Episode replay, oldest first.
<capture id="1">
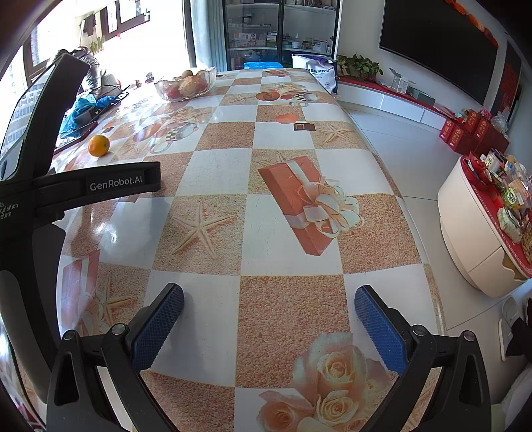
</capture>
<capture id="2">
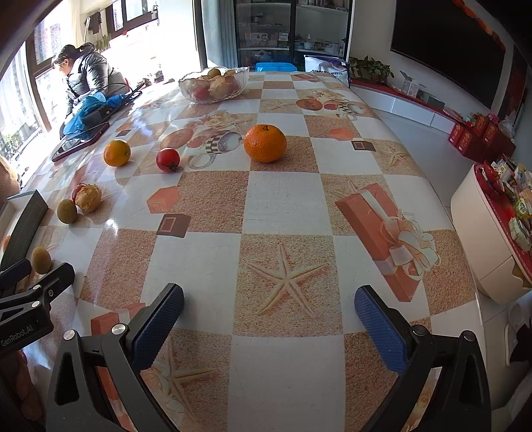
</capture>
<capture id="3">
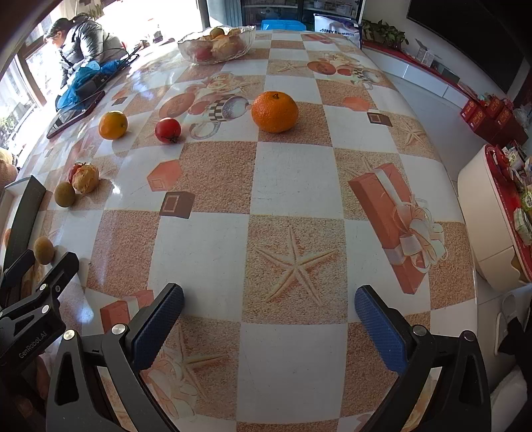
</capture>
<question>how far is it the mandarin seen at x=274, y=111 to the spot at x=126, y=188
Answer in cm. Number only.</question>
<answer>13.5</answer>
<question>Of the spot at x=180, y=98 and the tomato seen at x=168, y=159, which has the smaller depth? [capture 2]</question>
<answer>tomato seen at x=168, y=159</answer>
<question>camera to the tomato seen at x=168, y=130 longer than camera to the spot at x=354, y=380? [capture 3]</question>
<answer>Yes.</answer>
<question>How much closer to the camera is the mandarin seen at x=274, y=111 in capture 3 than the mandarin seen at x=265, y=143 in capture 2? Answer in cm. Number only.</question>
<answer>2.4</answer>
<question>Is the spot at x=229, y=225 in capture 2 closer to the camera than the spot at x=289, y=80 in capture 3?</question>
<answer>Yes.</answer>
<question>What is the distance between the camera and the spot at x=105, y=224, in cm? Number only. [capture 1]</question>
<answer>14.1</answer>
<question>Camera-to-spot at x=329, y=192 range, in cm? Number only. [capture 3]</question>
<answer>13.7</answer>
